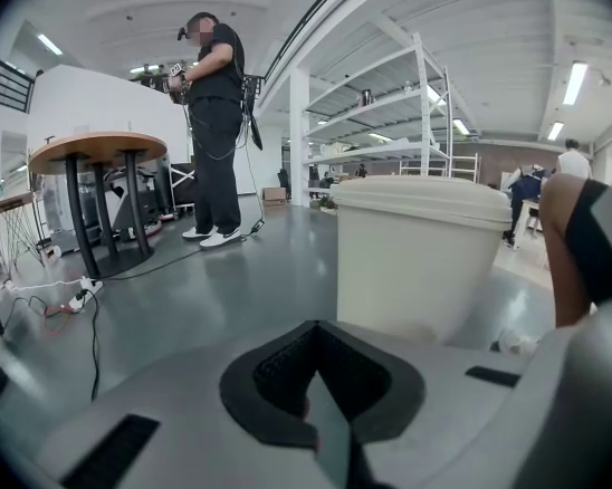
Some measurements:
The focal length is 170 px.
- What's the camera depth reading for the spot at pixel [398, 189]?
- 190 mm
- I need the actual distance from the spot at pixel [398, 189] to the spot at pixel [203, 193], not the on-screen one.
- 1179 mm
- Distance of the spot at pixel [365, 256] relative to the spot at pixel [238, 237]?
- 1113 mm
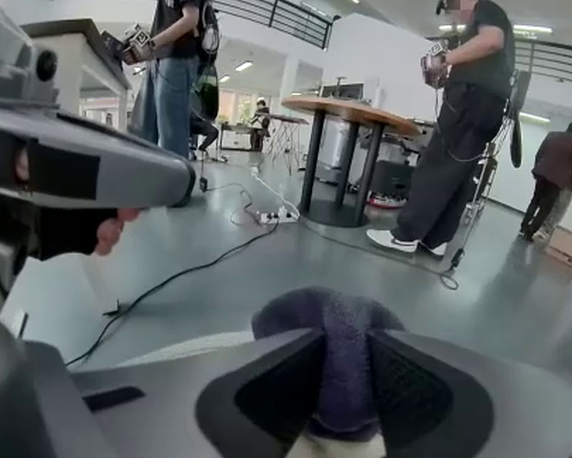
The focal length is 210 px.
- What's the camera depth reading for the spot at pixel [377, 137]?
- 1182 mm
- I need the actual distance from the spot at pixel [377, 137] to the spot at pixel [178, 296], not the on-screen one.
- 1312 mm
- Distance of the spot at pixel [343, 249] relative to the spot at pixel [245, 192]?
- 1075 mm
